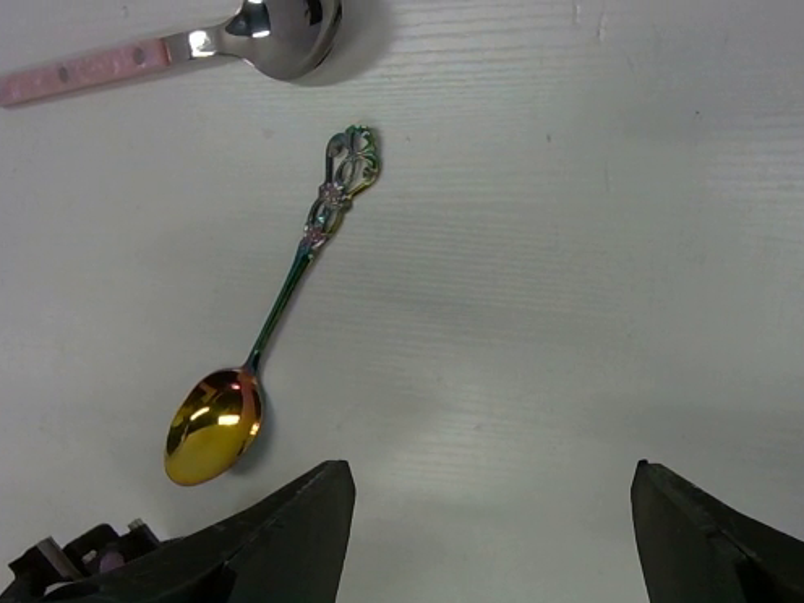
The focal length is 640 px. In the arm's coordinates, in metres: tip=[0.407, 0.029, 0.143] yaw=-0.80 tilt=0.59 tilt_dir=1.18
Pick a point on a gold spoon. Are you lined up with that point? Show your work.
Gold spoon: at (214, 425)
Spot straight below the gripper: (577, 337)
Error right in the image ≈ -0.177 m
Error up in the image ≈ -0.049 m
Image right, in the arm's axes = (cos(yaw), sin(yaw)) = (cos(-0.80), sin(-0.80)) = (0.697, -0.717)
Image up, in the arm's axes = (-sin(yaw), cos(yaw)) = (0.717, 0.697)
Move = error right × image right + error up × image up = -0.177 × (0.697, -0.717) + (-0.049) × (0.717, 0.697) = (-0.159, 0.093) m
Target = tip + move = (0.407, 0.029) + (-0.159, 0.093) = (0.248, 0.122) m
Distance to move = √((-0.159)² + 0.093²) = 0.184 m
Lined up (within 0.02 m)? 0.184 ≥ 0.02, so no
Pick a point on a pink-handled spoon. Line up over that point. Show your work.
Pink-handled spoon: at (284, 36)
Spot straight below the gripper: (577, 337)
Error right in the image ≈ -0.111 m
Error up in the image ≈ 0.119 m
Image right, in the arm's axes = (cos(yaw), sin(yaw)) = (cos(-0.80), sin(-0.80)) = (0.697, -0.717)
Image up, in the arm's axes = (-sin(yaw), cos(yaw)) = (0.717, 0.697)
Move = error right × image right + error up × image up = -0.111 × (0.697, -0.717) + 0.119 × (0.717, 0.697) = (0.008, 0.163) m
Target = tip + move = (0.407, 0.029) + (0.008, 0.163) = (0.415, 0.192) m
Distance to move = √(0.008² + 0.163²) = 0.163 m
Lined up already (within 0.02 m)? 0.163 ≥ 0.02, so no
